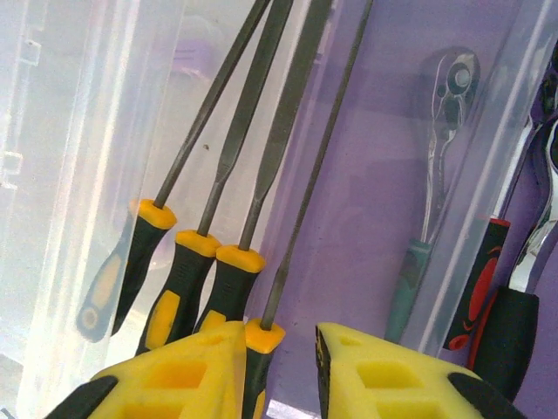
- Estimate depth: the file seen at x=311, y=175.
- Roughly 18.8 cm from the viewpoint.
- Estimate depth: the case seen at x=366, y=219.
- Roughly 18.3 cm from the viewpoint.
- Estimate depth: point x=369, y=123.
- Roughly 18.1 cm from the viewpoint.
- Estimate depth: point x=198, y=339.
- Roughly 7.8 cm from the viewpoint.
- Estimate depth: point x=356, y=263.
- Roughly 18.6 cm from the viewpoint.
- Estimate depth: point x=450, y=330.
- Roughly 16.0 cm from the viewpoint.
